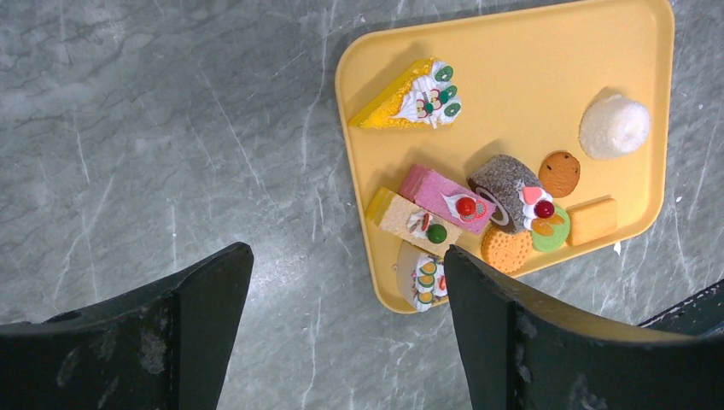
Regarding the picture, is the yellow cake slice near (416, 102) down or up from the pink cake?
=> Up.
Is the measured width of the pink cake above 0.05 metres? Answer yes or no.
=> No.
Versus the yellow cake slice, is the yellow tray near (534, 59) further right or further left in the image?
=> Right.
Hey, the place where the yellow tray near (534, 59) is: how would the pink cake near (448, 200) have to move to get there, in the camera's left/right, up/down and forward/back? No need to be exact.
=> Right: 0.08 metres / up: 0.12 metres / forward: 0.03 metres.
